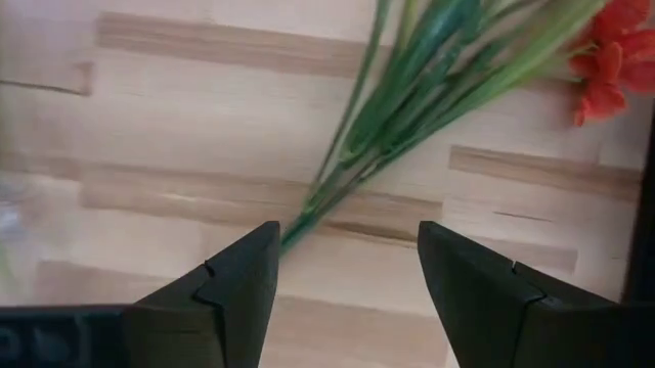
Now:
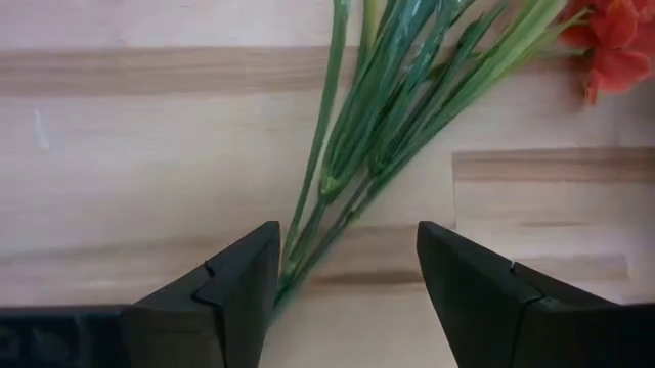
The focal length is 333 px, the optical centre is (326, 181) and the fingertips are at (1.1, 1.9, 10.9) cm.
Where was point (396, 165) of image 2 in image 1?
[403, 148]
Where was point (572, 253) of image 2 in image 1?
[535, 242]
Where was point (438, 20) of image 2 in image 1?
[459, 38]
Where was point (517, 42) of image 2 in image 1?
[525, 63]
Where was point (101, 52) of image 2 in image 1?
[193, 25]
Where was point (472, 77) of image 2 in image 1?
[480, 87]
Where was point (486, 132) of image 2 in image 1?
[484, 134]
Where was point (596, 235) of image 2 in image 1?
[558, 231]
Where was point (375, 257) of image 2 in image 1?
[375, 215]
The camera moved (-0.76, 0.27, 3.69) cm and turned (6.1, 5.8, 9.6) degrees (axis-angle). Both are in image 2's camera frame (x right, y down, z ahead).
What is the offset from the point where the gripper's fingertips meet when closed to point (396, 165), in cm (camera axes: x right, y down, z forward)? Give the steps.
Same point in image 1: (403, 148)
Lens distortion: small
Without the rotation = (403, 148) rotated by (-6.1, -5.8, -9.6) degrees = (364, 174)
Disparity in x = 364 - 396 = -32 px
Pixels from centre = 364 - 326 = 38 px
Depth = (focal length × move right - pixels from centre × move ahead) / disparity = (333 × (-0.76) - 38 × 3.69) / (-32) = (-253.08 - 140.22) / (-32) = -393.3 / (-32) = 12.3 cm
Right of the camera = (x - centre x) × depth / focal length = (396 - 326) × 12.3 / 333 = 2.6 cm
Down from the camera = (y - centre y) × depth / focal length = (165 - 181) × 12.3 / 333 = -0.6 cm
From the fingertips = (right, down, depth) - fingertips = (2.6, -0.6, 12.3) - (1.1, 1.9, 10.9) = (1.5, -2.5, 1.4) cm
Between the fingers? no
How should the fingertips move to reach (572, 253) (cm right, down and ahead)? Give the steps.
Same point in image 1: (535, 242)
Lens distortion: small
Without the rotation = (535, 242) rotated by (-6.1, -5.8, -9.6) degrees = (504, 243)
Disparity in x = 504 - 572 = -68 px
Pixels from centre = 504 - 326 = 178 px
Depth = (focal length × move right - pixels from centre × move ahead) / disparity = (333 × (-0.76) - 178 × 3.69) / (-68) = (-253.08 - 656.82) / (-68) = -909.9 / (-68) = 13.4 cm
Right of the camera ≈ 10.1 cm
Down from the camera ≈ 2.9 cm
From the fingertips = (right, down, depth) - fingertips = (10.1, 2.9, 13.4) - (1.1, 1.9, 10.9) = (9.0, 1.0, 2.5) cm
Between the fingers? no
